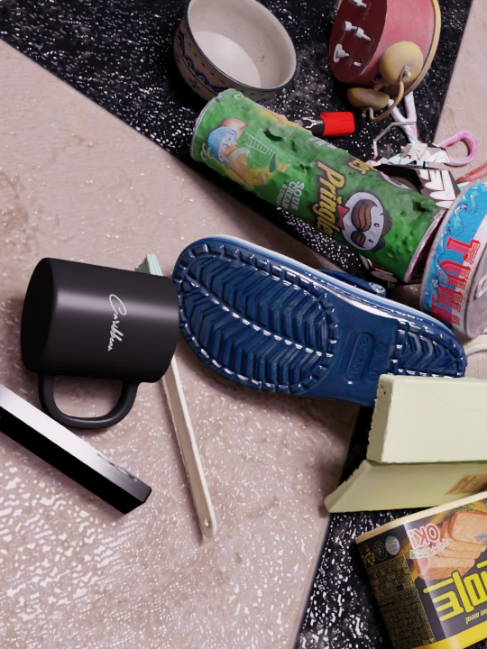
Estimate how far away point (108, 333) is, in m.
0.54
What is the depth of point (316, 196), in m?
0.67
